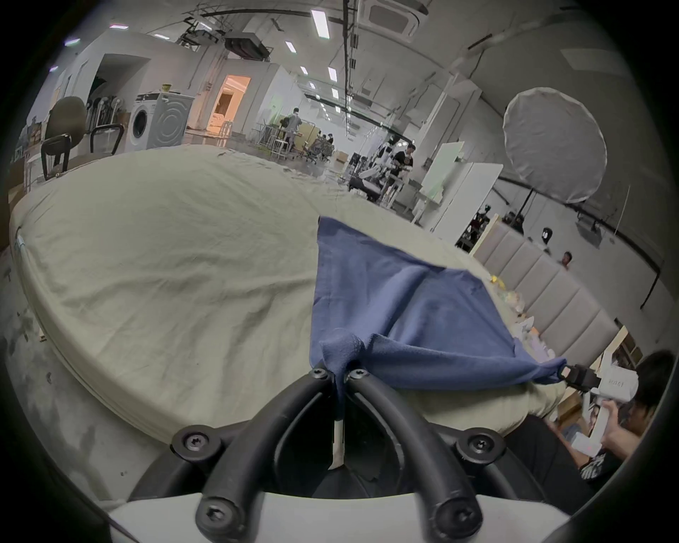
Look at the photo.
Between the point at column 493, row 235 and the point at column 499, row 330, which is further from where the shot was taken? point at column 493, row 235
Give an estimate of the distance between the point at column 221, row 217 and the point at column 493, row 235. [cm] 152.7
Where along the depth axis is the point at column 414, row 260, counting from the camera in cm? 50.4
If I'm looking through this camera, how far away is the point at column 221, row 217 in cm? 31.1
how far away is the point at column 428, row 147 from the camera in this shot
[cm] 475.9
